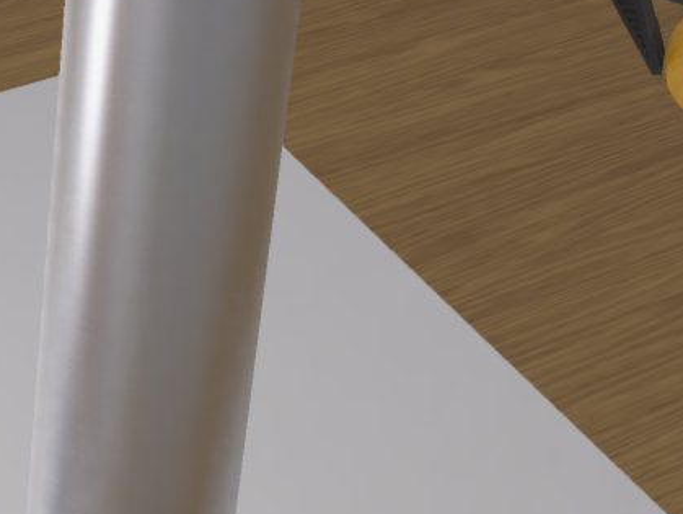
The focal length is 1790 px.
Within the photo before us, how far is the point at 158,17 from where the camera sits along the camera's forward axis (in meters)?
0.519

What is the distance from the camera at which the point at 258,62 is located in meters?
0.535

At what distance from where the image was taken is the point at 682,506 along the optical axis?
7.705ft

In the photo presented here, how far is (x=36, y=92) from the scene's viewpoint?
4.916 ft

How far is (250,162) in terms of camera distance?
549 millimetres

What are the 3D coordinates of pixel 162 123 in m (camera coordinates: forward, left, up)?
(0.531, 0.053, 0.040)

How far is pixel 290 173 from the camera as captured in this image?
1.390 metres

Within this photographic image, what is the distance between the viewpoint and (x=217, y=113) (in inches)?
20.99

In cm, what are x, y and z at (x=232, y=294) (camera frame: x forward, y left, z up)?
(56.6, 3.5, -1.2)

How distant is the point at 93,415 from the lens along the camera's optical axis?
0.574m

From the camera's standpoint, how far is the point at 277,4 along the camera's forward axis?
0.531 meters
